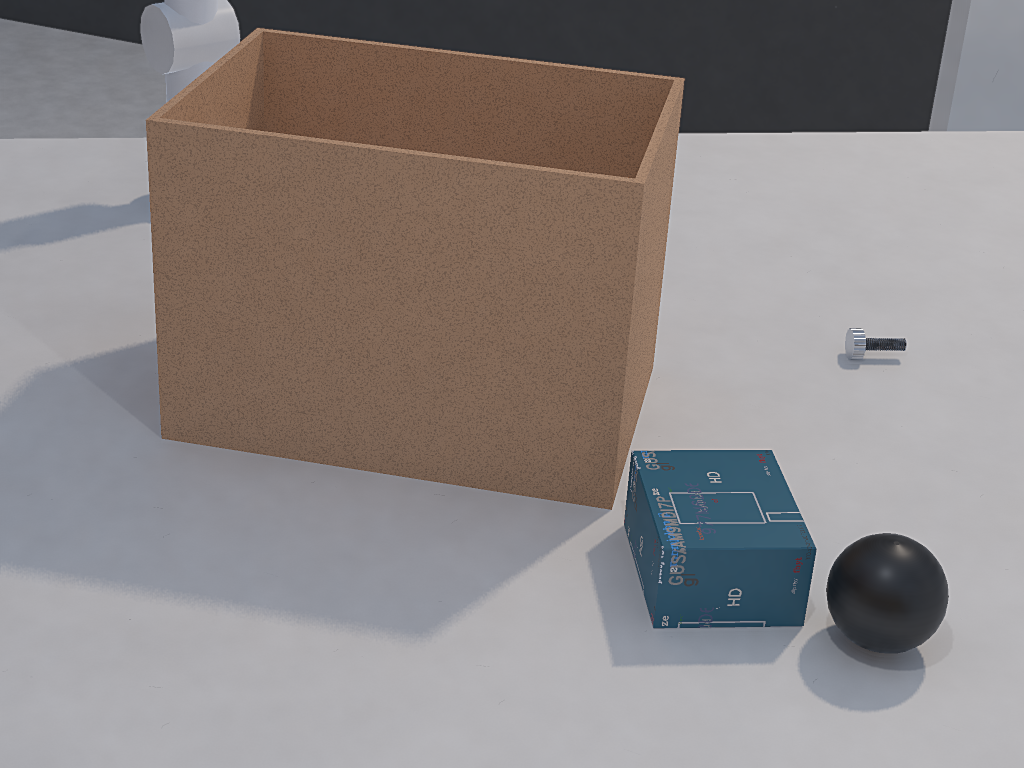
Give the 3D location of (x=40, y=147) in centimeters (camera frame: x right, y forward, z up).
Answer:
(-43.4, 155.5, 21.8)

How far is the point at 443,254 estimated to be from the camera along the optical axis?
1007 millimetres

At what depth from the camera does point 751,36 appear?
356.8cm

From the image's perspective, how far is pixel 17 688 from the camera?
88.1cm

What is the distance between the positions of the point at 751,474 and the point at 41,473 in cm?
44.3

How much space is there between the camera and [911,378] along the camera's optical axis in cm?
124.7

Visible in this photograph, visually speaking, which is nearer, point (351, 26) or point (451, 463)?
point (451, 463)

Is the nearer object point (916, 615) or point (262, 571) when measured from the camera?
point (916, 615)

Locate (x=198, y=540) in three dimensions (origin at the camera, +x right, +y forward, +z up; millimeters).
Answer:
(-187, 1010, -93)

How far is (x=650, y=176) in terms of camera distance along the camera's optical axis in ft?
3.255

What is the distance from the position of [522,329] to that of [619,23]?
2755 mm

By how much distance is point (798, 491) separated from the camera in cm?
109.8

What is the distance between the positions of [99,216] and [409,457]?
48.4 centimetres

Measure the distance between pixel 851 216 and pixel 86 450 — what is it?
29.33 inches

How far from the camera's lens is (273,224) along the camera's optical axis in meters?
1.021

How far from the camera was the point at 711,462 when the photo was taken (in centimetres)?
101.7

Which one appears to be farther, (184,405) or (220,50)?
(220,50)
